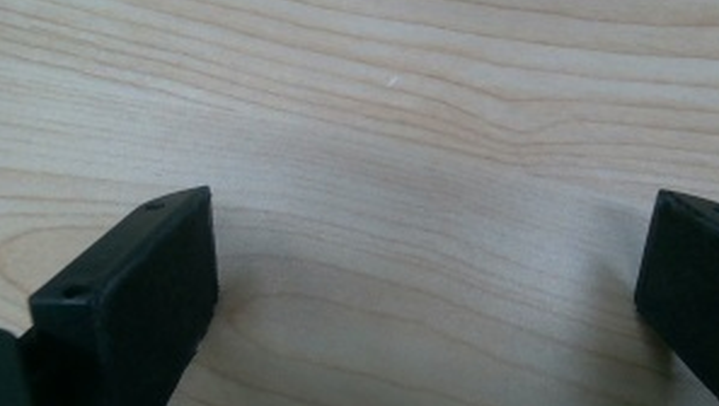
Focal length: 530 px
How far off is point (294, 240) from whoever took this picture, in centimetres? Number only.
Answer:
10.8
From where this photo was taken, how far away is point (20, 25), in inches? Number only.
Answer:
5.4
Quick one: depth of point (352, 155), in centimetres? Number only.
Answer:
11.7
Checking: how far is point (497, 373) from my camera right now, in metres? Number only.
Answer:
0.095
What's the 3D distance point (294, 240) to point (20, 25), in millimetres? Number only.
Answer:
97
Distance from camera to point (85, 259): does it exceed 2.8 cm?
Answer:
yes
